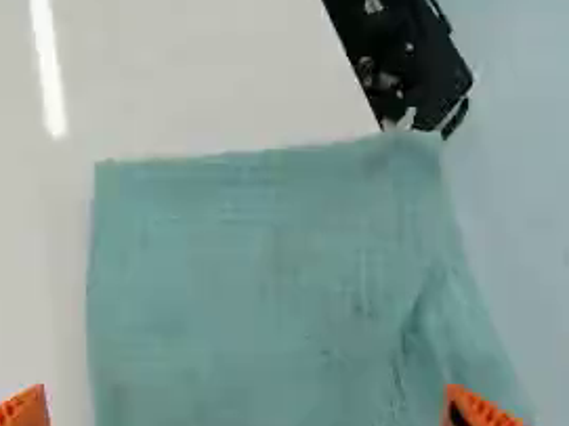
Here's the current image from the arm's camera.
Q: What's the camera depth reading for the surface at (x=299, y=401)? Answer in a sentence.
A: The surface at (x=299, y=401) lies at roughly 21.4 cm from the camera.
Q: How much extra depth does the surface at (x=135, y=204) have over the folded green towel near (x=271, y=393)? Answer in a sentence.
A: Depth-wise, the surface at (x=135, y=204) exceeds the folded green towel near (x=271, y=393) by 3.5 cm.
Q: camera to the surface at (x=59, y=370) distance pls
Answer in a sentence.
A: The estimated depth of the surface at (x=59, y=370) from the camera is 22.5 cm.
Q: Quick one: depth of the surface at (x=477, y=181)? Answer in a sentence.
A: The z-distance from the camera to the surface at (x=477, y=181) is 121.6 cm.
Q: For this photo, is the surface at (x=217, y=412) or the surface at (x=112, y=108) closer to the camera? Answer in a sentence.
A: Comparing the surface at (x=217, y=412) and the surface at (x=112, y=108), the smaller distance from the camera belongs to the surface at (x=217, y=412).
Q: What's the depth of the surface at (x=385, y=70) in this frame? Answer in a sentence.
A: The camera sees the surface at (x=385, y=70) at a depth of 113.0 cm.
